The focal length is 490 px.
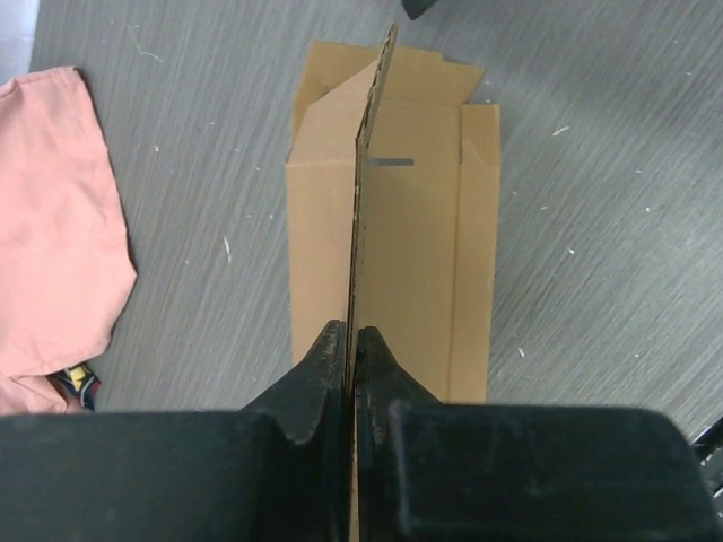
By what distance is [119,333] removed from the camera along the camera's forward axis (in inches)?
21.80

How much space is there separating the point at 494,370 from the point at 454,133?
173 mm

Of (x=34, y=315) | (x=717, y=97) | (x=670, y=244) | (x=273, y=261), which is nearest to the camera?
(x=717, y=97)

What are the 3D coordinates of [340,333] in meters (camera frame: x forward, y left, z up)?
(0.129, 0.006, -0.017)

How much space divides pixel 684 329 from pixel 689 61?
0.508 ft

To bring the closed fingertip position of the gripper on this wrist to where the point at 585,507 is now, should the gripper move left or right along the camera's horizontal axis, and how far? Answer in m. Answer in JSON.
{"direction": "right", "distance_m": 0.017}

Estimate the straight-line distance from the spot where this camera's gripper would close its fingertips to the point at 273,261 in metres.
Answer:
0.29

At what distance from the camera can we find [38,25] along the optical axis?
0.51 m

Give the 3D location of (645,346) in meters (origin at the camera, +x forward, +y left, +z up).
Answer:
(0.309, -0.180, -0.048)

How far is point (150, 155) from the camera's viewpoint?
47.5 cm

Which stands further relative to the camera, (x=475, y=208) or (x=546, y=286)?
(x=546, y=286)

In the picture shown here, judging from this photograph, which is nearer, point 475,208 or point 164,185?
point 475,208

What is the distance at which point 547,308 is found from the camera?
332 millimetres

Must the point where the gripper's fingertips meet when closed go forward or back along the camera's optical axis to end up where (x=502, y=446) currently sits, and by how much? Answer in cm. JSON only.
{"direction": "back", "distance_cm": 11.7}

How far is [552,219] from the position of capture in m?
0.32

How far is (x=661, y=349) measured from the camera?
30.5 cm

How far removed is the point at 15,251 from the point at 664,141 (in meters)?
0.60

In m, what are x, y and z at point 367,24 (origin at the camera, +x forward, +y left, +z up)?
(0.350, -0.004, 0.177)

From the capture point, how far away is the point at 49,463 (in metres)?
0.03

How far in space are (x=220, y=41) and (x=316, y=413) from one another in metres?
0.41

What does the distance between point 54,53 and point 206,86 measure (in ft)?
0.71

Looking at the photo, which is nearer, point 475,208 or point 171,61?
point 475,208

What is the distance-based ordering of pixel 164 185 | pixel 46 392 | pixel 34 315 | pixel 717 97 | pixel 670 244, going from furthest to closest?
pixel 46 392 → pixel 34 315 → pixel 164 185 → pixel 670 244 → pixel 717 97

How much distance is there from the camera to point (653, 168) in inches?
11.35

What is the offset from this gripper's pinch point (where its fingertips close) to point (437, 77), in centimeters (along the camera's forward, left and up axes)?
(13.0, -4.7, 13.0)

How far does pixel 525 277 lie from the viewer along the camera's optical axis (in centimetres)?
33.4
